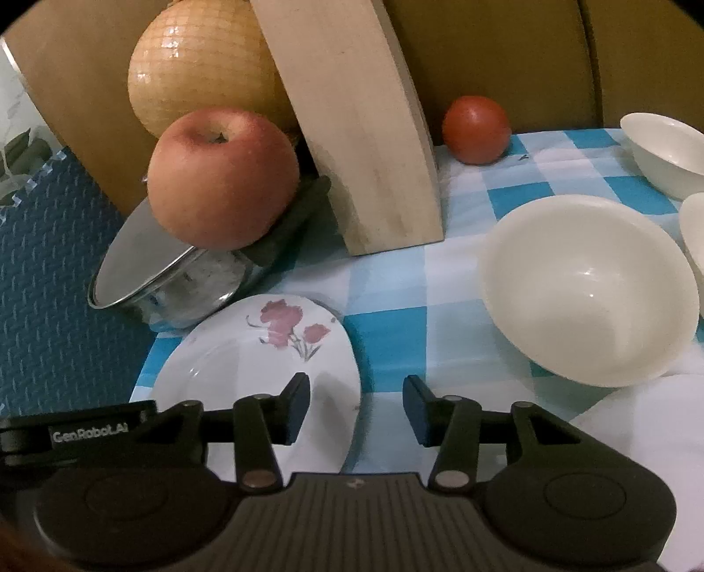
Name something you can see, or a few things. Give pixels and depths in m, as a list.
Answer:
- tomato [477, 130]: 0.237 m
- wooden block [352, 123]: 0.179 m
- apple [221, 175]: 0.127 m
- large cream bowl [590, 290]: 0.146 m
- netted yellow fruit [198, 66]: 0.157 m

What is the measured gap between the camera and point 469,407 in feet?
0.289

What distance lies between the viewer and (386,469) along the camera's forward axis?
0.143 metres

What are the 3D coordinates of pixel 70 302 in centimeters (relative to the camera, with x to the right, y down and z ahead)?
(-52.1, -0.8, 43.9)

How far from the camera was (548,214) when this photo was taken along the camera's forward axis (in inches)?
5.91

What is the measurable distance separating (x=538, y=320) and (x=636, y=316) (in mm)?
59

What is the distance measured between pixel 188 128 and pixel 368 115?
10.4 cm

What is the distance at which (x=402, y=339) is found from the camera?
18.7 cm

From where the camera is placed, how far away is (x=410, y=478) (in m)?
0.057

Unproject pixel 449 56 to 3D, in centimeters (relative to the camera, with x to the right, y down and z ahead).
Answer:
(9.2, -24.0, 23.8)

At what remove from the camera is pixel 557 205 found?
14.9cm

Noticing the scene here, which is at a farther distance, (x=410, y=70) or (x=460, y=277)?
(x=410, y=70)

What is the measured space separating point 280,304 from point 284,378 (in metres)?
0.055

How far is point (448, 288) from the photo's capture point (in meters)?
0.197

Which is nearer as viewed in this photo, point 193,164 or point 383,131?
point 193,164

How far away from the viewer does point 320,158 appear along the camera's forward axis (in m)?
0.198

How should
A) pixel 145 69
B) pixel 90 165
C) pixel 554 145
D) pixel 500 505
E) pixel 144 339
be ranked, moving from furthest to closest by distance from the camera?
1. pixel 144 339
2. pixel 90 165
3. pixel 554 145
4. pixel 145 69
5. pixel 500 505

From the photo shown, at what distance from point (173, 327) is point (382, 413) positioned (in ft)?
0.630
